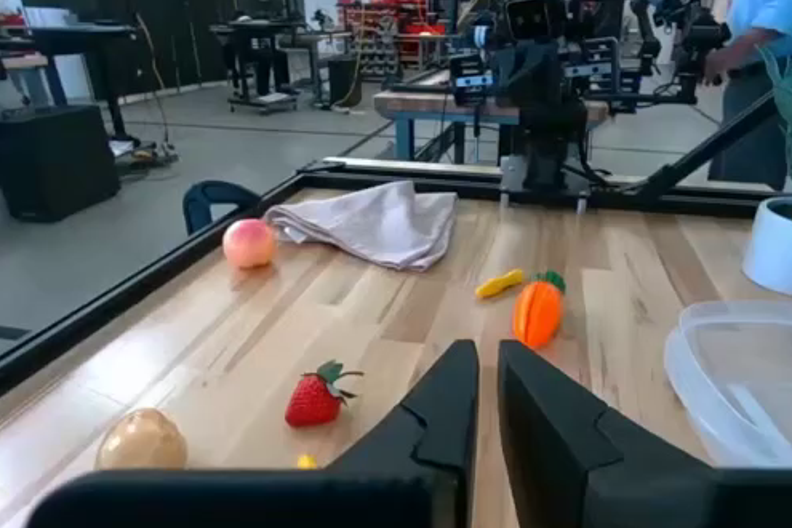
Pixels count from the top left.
**Question:** If the strawberry at (319,399) and the tan ball are sorted by x with reverse=False, which ends up last, the tan ball or the strawberry at (319,399)?
**Answer:** The strawberry

**Question:** If the tan ball got shoved away from the strawberry at (319,399), would it move to the right from the camera's view?
**Answer:** No

